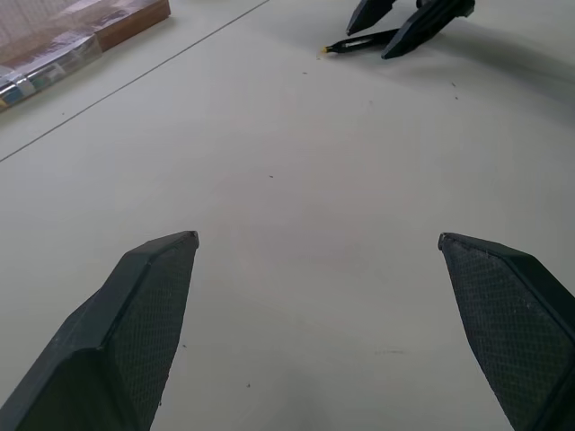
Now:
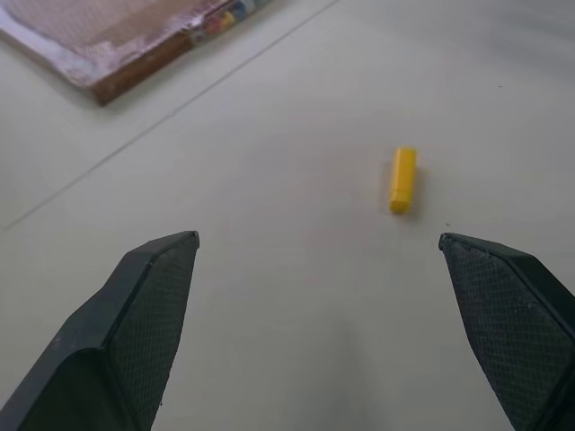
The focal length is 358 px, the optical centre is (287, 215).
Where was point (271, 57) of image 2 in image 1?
[49, 154]
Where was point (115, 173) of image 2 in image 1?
out of view
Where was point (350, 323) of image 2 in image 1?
out of view
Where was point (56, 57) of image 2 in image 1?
out of view
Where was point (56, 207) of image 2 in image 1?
out of view
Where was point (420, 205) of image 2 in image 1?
hidden
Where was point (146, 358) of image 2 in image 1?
on the gripper
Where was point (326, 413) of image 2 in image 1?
out of view
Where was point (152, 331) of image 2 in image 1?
on the gripper
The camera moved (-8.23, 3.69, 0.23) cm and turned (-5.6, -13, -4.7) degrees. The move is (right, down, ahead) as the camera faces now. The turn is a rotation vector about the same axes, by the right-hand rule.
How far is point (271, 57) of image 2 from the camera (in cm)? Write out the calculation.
Same point in image 1: (49, 154)
Lens distortion: small
With the camera's turn undone = (49, 154) rotated by (5.6, 13, 4.7) degrees = (155, 111)
Disparity in x = 155 - 271 = -116 px
Pixels from centre = 155 - 287 = -132 px
Depth = (focal length * move right - pixels from centre * move ahead) / disparity = (358 * (-8.23) - (-132) * 0.23) / (-116) = (-2946.34 - (-30.36)) / (-116) = -2915.98 / (-116) = 25.1 cm
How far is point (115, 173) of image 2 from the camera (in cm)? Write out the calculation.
Same point in image 1: out of view, so can't triangulate
Estimated depth: about 20.1 cm
